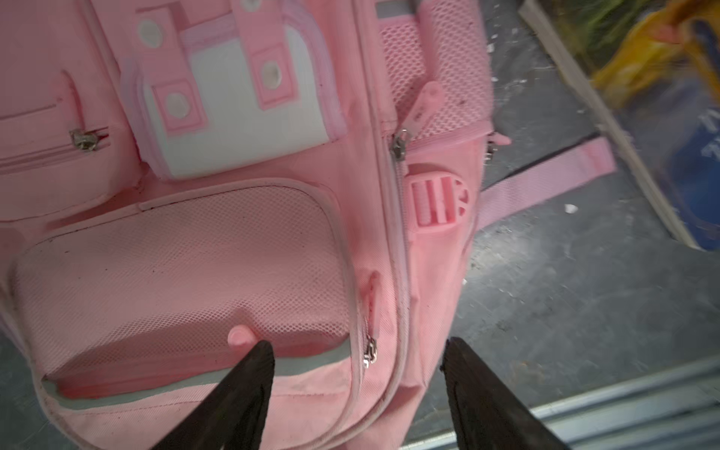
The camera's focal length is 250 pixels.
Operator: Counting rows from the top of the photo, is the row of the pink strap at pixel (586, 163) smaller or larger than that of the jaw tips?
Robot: smaller
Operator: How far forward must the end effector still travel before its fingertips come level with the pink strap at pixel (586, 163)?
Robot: 12.7 cm
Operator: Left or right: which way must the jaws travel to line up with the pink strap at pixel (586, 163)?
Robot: right
